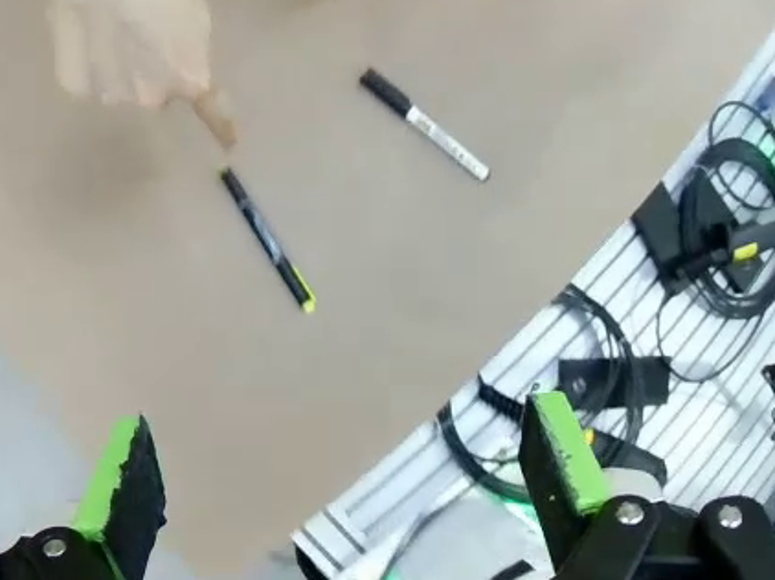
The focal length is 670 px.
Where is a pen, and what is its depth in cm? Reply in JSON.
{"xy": [388, 94], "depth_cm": 54.6}
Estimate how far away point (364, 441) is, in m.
0.510
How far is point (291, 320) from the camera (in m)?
0.519
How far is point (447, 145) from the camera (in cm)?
54.8
